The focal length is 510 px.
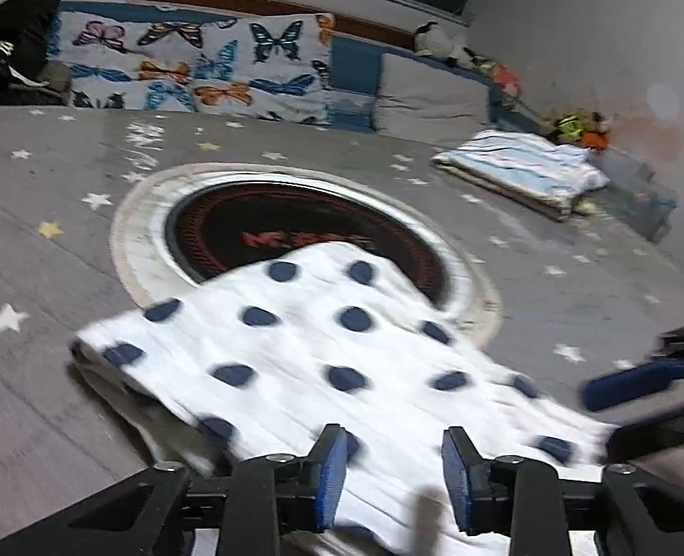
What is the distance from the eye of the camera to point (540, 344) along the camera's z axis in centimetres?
36.0

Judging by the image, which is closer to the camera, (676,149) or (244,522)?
(244,522)

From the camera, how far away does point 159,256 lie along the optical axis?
0.34 metres

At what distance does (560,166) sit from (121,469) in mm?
686

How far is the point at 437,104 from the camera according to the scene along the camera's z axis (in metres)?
2.20

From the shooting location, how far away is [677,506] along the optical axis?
0.235ft

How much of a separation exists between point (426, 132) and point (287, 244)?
6.302 feet

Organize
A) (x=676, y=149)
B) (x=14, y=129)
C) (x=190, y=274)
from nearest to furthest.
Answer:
1. (x=190, y=274)
2. (x=14, y=129)
3. (x=676, y=149)

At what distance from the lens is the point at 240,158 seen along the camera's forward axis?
0.53 meters

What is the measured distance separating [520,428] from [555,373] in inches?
5.32

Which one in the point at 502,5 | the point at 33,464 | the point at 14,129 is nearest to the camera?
the point at 33,464

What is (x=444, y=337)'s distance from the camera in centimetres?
27.6

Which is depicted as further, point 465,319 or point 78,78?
point 78,78

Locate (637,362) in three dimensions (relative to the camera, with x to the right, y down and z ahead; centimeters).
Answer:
(24.7, 6.8, 37.5)

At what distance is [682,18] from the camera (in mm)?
1610

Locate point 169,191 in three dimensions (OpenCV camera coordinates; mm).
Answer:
(-151, -76, 425)

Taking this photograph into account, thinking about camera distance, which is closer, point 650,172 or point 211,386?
point 211,386

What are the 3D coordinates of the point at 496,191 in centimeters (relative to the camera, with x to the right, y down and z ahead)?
(20.8, -12.0, 66.9)

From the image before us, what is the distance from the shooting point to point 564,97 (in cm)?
225.3

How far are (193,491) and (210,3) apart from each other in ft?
8.28

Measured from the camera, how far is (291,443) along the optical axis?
0.606 ft

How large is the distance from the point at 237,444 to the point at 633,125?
228.7cm

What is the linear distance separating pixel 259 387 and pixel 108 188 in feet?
0.91
